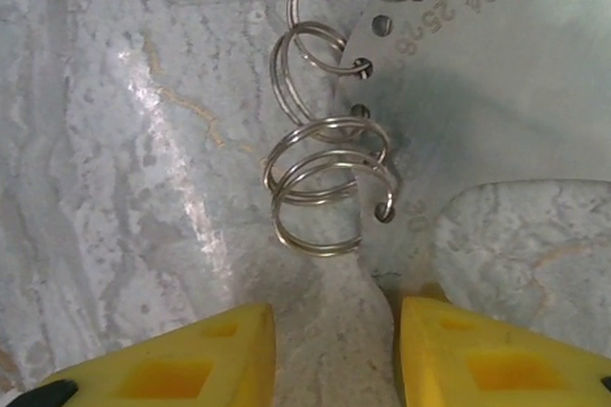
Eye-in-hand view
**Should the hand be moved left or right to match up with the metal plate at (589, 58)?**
right

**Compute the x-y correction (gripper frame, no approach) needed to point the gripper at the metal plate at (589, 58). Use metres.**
0.048 metres right, 0.043 metres up

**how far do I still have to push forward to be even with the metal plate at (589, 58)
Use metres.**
about 0.024 metres

